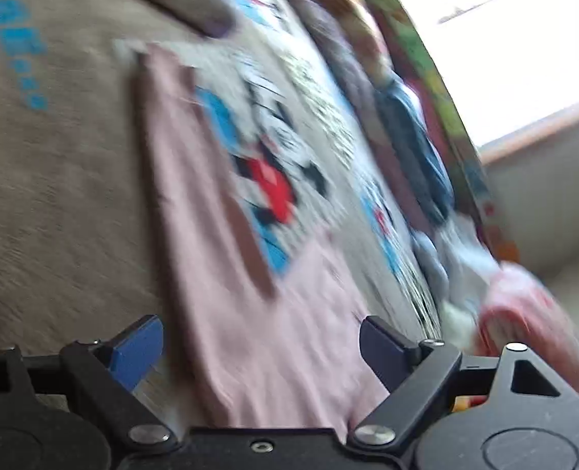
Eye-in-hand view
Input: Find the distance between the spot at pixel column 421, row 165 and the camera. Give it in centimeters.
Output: 135.5 cm.
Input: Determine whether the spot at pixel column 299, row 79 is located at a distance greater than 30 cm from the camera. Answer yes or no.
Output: Yes.
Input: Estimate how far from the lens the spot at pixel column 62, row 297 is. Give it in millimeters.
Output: 147 mm.
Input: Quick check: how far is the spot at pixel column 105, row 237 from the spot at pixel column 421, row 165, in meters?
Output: 1.339 m.
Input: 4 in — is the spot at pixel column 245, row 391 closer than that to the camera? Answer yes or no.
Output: No.
